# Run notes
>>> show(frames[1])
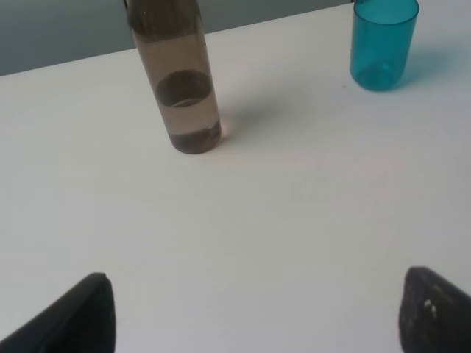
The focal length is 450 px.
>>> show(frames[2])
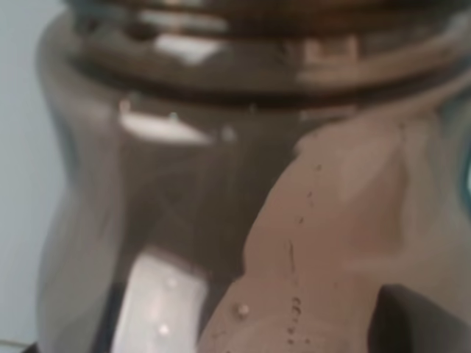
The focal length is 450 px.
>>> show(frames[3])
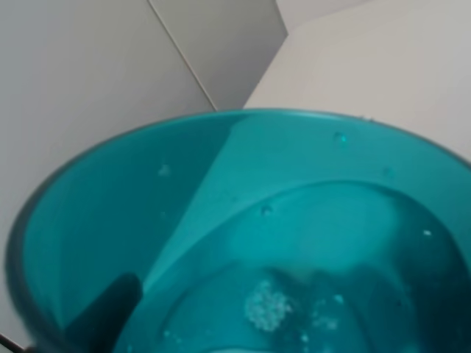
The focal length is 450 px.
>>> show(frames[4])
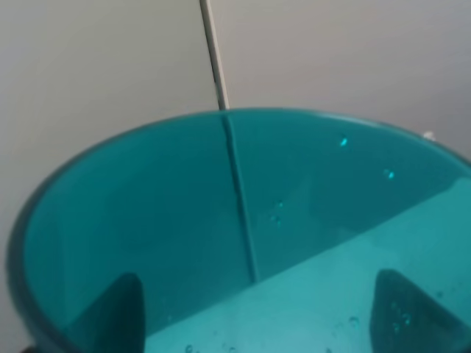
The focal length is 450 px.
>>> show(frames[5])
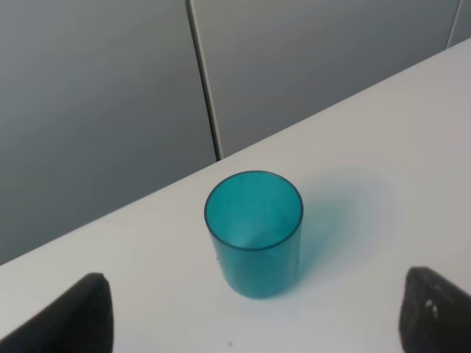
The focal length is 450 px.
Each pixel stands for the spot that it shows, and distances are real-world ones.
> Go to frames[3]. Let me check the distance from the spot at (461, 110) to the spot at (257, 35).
A string stretched from the spot at (461, 110) to the spot at (257, 35) would measure 37.3 centimeters.
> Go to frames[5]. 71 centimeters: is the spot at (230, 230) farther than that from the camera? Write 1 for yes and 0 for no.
0
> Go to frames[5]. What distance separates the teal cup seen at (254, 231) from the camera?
Judging by eye, the teal cup seen at (254, 231) is 37.5 centimeters from the camera.
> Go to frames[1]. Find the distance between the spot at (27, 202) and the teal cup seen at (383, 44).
A straight line from the spot at (27, 202) to the teal cup seen at (383, 44) would be 40.8 centimeters long.
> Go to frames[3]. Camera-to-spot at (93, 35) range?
The depth of the spot at (93, 35) is 49.8 centimeters.
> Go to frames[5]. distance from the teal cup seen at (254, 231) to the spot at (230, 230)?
The estimated distance from the spot at (230, 230) to the teal cup seen at (254, 231) is 2.2 centimeters.
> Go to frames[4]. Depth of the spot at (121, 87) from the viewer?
Seen from the camera, the spot at (121, 87) lies at a depth of 35.5 centimeters.
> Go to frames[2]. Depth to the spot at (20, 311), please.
The spot at (20, 311) has a depth from the camera of 38.3 centimeters.
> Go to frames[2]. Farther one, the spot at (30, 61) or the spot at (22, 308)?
Between the spot at (30, 61) and the spot at (22, 308), the greater distance from the camera belongs to the spot at (22, 308).
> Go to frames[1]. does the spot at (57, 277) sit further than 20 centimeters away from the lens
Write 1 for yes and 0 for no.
1
